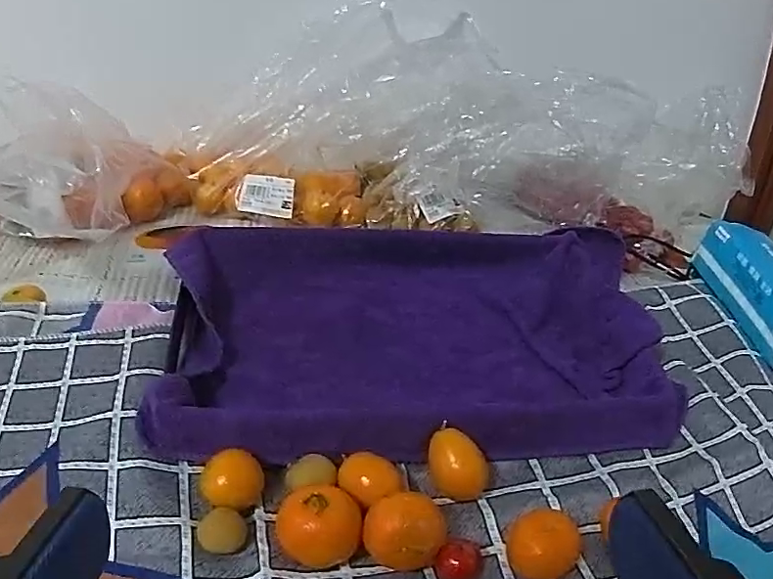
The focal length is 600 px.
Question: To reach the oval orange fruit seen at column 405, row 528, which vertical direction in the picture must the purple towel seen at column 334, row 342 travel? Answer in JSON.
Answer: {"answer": "down"}

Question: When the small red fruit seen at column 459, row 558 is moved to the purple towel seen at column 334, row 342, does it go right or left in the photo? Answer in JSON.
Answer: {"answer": "left"}

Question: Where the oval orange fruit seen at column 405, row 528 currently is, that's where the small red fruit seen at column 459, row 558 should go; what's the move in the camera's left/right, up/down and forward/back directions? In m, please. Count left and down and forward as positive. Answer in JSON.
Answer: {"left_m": 0.028, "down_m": -0.019, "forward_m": -0.004}

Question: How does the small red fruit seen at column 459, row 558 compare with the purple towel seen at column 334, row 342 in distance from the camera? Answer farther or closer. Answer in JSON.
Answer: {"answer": "closer"}

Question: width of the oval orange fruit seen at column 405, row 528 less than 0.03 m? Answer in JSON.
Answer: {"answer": false}

